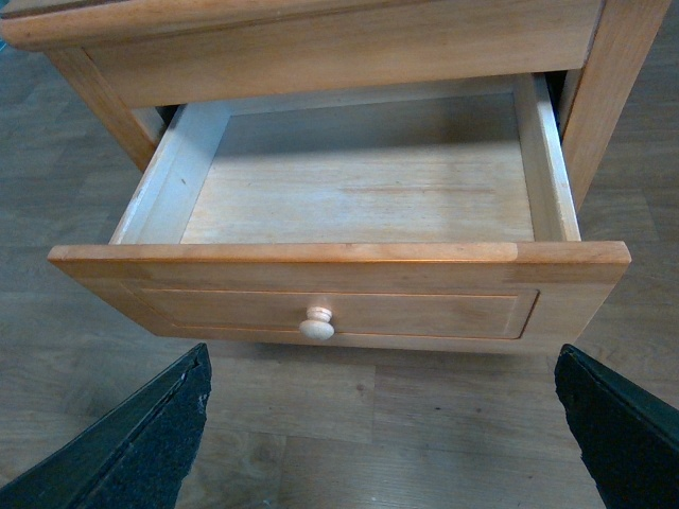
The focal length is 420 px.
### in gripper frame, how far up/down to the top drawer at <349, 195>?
down by 3.3 in

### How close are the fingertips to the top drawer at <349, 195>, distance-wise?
12.7 in

